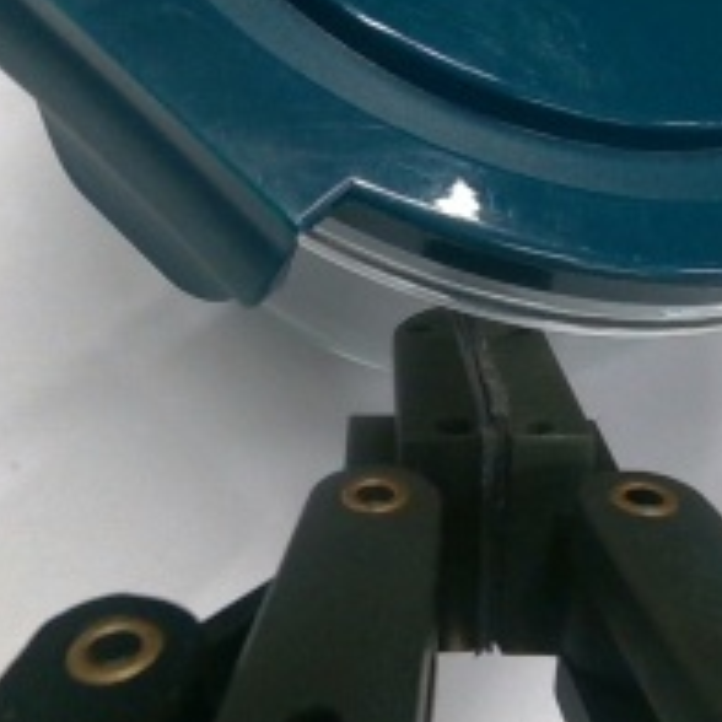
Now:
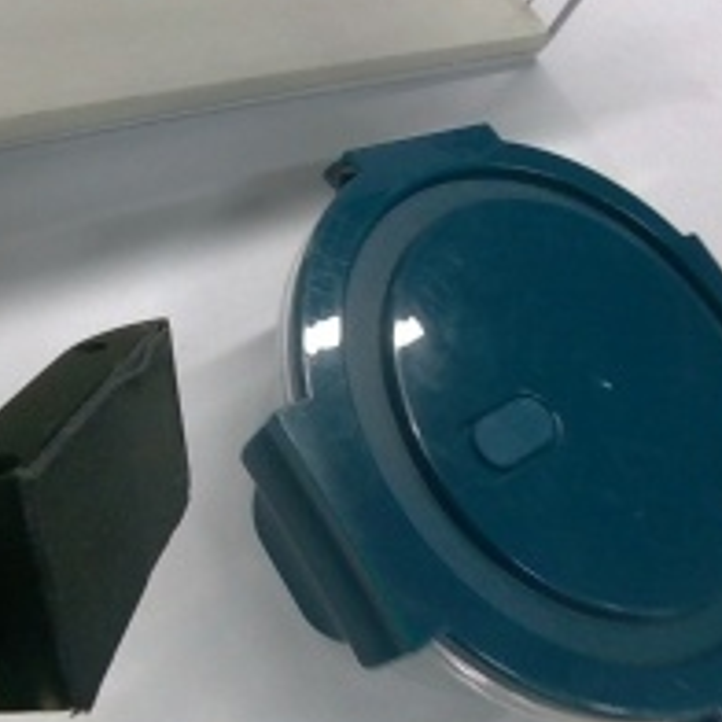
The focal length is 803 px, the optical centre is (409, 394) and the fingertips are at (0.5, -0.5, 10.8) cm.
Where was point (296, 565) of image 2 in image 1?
[108, 182]
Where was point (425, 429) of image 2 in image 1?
out of view
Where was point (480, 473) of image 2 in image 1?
out of view
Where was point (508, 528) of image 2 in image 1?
[434, 30]
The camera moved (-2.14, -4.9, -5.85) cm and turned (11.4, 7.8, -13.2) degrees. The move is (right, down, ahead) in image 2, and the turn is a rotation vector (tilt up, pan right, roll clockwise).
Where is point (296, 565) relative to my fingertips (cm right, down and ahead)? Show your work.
Match in image 1: (108, 182)
Lens distortion: small
With the camera's turn undone = (108, 182) rotated by (-11.4, -7.8, 13.2) degrees = (33, 262)
Shift in y = 262 − 565 = -303 px
Pixels from centre = 262 − 394 = -132 px
Depth = (focal length × move down − pixels from centre × move ahead) ÷ shift = (803 × (-4.9) − (-132) × (-5.85)) ÷ (-303) = (-3934.7 − 772.2) ÷ (-303) = -4706.9 ÷ (-303) = 15.5 cm
Right of the camera = (x − centre x) × depth ÷ focal length = (296 − 409) × 15.5 ÷ 803 = -2.2 cm
Down from the camera = (y − centre y) × depth ÷ focal length = (565 − 394) × 15.5 ÷ 803 = 3.3 cm
Offset = (right, down, depth) − fingertips = (-2.2, 3.3, 15.5) − (0.5, -0.5, 10.8) = (-2.7, 3.8, 4.7) cm
Between the fingers? no
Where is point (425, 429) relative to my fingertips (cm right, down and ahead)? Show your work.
Match in image 1: out of view, so can't triangulate
Depth by eye ≈ 15.7 cm
Right of the camera = (x − centre x) × depth ÷ focal length = (425 − 409) × 15.7 ÷ 803 = 0.3 cm
Down from the camera = (y − centre y) × depth ÷ focal length = (429 − 394) × 15.7 ÷ 803 = 0.7 cm
Offset = (right, down, depth) − fingertips = (0.3, 0.7, 15.7) − (0.5, -0.5, 10.8) = (-0.2, 1.2, 4.9) cm
Between the fingers? no
